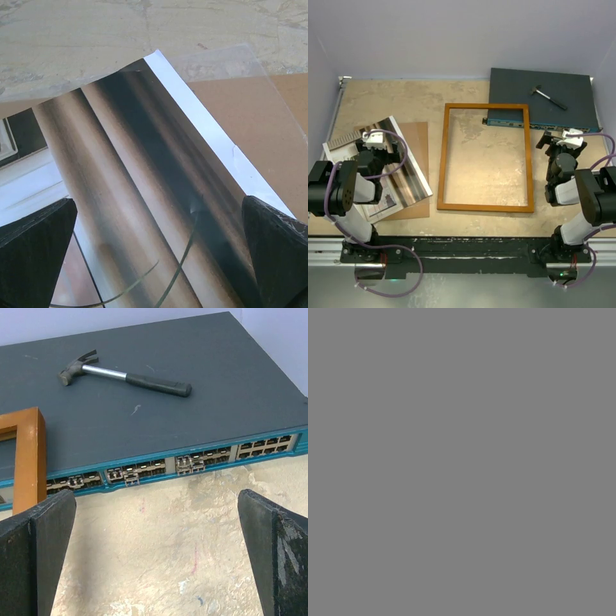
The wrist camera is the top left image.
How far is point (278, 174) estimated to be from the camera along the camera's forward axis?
0.643ft

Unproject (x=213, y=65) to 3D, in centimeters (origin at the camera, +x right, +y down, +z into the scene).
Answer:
(5.8, -8.5, 26.3)

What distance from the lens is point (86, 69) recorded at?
273 mm

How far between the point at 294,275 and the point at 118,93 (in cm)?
20.3

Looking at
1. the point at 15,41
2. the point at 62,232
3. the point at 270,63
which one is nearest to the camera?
the point at 62,232

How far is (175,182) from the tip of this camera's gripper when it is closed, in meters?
0.052

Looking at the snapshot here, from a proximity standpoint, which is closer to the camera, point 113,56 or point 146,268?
point 146,268

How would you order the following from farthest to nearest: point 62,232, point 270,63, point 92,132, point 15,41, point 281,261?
point 15,41, point 270,63, point 92,132, point 62,232, point 281,261

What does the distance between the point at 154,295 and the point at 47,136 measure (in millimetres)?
148

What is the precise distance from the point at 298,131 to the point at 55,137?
0.196 metres

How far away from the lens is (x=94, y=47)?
0.946 ft

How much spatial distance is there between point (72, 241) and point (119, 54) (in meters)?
0.187

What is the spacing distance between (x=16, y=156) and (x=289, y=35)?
28.4cm

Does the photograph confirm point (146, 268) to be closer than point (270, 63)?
Yes

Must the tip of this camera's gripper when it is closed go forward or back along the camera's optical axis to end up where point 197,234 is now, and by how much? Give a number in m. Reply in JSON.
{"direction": "forward", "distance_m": 0.030}

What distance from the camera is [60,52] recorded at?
28.8 centimetres

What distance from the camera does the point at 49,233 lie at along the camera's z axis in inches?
4.66

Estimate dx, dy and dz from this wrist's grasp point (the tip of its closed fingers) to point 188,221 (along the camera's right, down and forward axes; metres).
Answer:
(0.021, 0.018, 0.035)

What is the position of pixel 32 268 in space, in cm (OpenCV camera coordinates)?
(-4.5, 4.3, 10.5)

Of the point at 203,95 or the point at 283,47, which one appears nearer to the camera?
the point at 203,95

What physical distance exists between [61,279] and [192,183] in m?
0.104

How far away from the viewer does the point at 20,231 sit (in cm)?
9.7

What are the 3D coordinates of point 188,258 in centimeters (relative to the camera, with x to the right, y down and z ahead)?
(2.2, 6.6, 17.1)

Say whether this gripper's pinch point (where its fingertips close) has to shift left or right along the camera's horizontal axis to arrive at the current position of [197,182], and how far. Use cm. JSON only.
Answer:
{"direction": "right", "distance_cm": 2.9}

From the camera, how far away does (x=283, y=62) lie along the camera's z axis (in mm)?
258

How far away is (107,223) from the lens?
187 millimetres

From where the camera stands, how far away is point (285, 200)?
18.5cm
